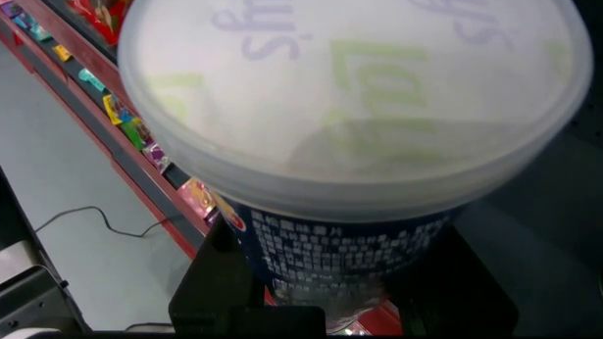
Operator: Answer this for the image: point column 68, row 111 closer to the camera than point column 144, row 279?
(A) Yes
(B) No
Robot: (B)
Operator: please estimate depth for point column 79, row 268
(A) 3.41 m
(B) 1.21 m
(C) 2.03 m
Robot: (B)
Operator: Which is more close to camera, point column 565, row 291 or point column 96, row 205?
(A) point column 565, row 291
(B) point column 96, row 205
Robot: (A)
Operator: Could you estimate how far point column 42, row 93 is from the camera?
(A) 3.18 m
(B) 0.86 m
(C) 1.66 m
Robot: (C)
Operator: How far do you reckon point column 144, row 279 is from point column 565, row 291?
(A) 1.25 m
(B) 0.34 m
(C) 0.65 m
(D) 2.38 m
Robot: (A)
